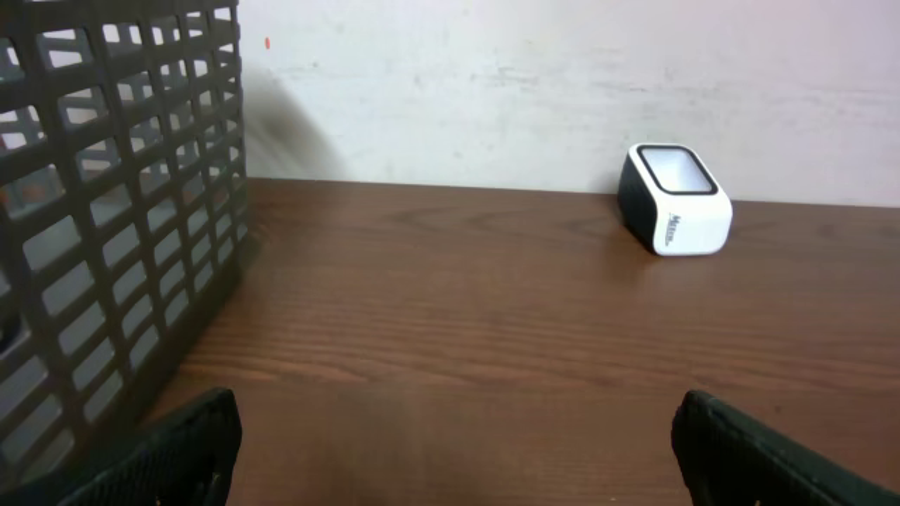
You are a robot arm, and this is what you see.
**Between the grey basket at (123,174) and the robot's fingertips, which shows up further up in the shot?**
the grey basket at (123,174)

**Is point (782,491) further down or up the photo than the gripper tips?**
down

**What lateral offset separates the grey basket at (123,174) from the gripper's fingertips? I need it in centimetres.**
left 16.9 centimetres

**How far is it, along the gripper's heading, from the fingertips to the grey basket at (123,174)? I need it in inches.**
6.1 inches

